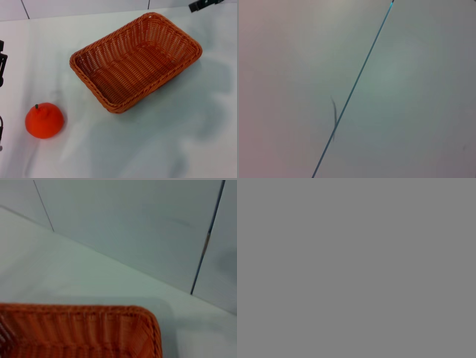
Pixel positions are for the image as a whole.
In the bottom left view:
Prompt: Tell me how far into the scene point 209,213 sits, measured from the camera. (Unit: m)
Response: Somewhere near 0.312 m.

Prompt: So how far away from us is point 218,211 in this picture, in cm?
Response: That's 30.2 cm.

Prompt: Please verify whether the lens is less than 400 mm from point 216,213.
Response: Yes

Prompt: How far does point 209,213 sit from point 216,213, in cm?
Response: About 0.9 cm apart.

